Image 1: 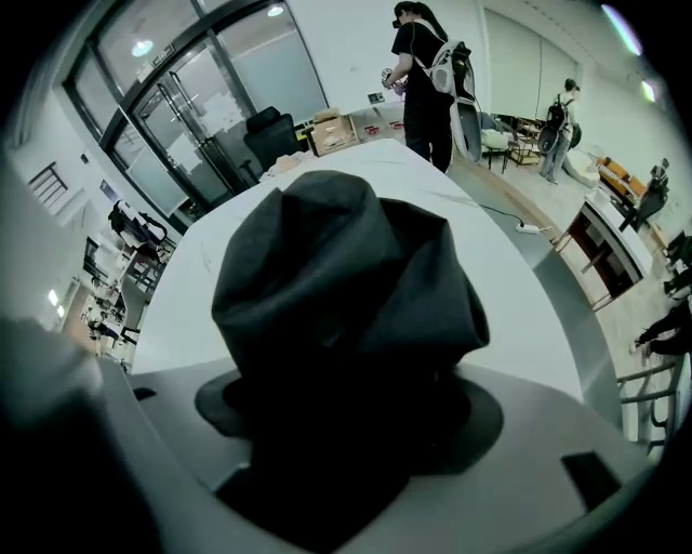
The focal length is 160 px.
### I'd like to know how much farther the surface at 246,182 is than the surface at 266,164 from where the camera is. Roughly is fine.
0.8m

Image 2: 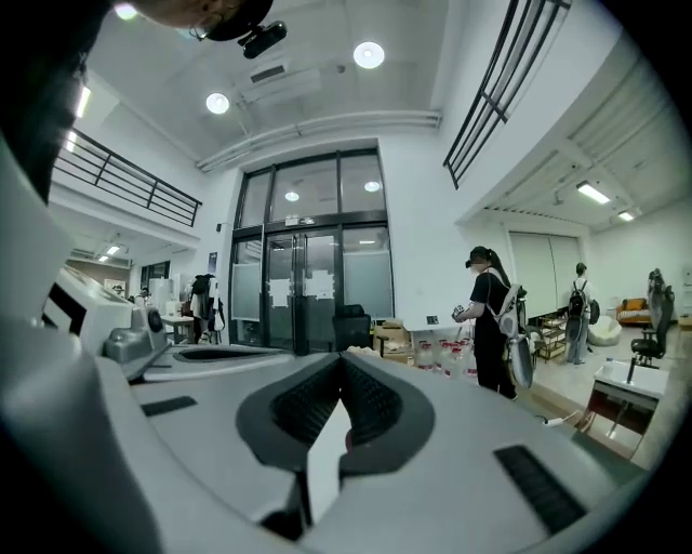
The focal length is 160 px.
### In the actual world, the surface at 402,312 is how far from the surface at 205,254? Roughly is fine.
4.6m

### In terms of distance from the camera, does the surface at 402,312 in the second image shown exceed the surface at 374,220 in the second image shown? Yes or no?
no

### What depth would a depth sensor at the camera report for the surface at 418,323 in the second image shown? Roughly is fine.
2.2m

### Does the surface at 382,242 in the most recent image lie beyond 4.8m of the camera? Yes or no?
no

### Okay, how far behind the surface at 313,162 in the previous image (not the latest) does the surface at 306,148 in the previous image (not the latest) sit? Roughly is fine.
1.1m

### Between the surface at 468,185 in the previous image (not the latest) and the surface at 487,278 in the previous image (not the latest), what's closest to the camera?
the surface at 487,278 in the previous image (not the latest)

